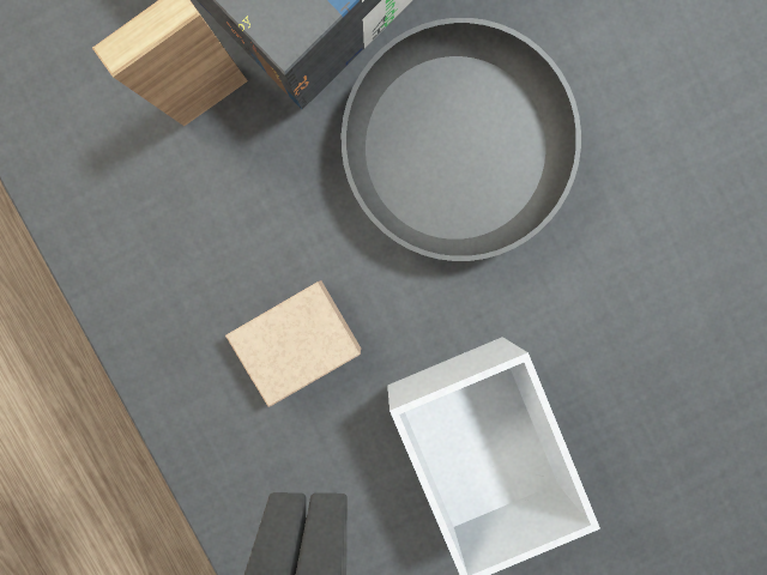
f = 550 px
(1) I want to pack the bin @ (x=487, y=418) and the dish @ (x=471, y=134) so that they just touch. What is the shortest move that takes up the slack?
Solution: 4 cm
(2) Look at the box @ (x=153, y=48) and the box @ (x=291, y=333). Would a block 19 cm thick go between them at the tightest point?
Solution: No
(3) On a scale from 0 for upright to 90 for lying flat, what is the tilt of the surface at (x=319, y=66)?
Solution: 0 deg
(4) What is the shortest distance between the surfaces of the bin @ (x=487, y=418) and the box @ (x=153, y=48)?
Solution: 17 cm
